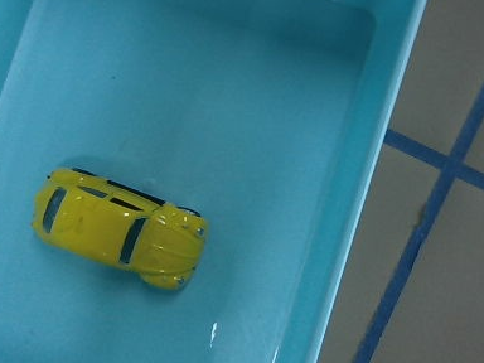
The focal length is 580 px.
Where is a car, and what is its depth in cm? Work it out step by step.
Pixel: (116, 224)
Endpoints: (35, 197), (198, 257)
Size in pixels = sqrt((198 - 35)**2 + (257 - 197)**2) = 174 px
Actual size ~ 10.5 cm
Depth = focal length * actual size / size in pixels = 580 * 10.5 / 174 = 35.0 cm
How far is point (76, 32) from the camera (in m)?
0.386
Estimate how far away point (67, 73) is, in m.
0.384
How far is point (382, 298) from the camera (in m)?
0.380
